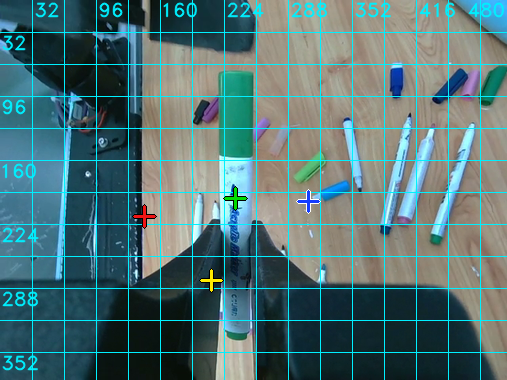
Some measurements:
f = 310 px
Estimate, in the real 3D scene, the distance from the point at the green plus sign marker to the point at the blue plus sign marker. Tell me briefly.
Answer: approx 23.4 cm
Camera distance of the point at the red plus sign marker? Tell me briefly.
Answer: About 40.1 cm.
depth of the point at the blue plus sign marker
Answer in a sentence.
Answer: It's roughly 34.3 cm from the lens.
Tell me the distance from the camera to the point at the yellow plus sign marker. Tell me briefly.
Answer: About 9.1 cm.
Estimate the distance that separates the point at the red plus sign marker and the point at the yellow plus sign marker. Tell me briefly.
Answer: Roughly 33.5 cm.
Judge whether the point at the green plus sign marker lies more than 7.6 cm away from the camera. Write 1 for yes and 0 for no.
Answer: 1
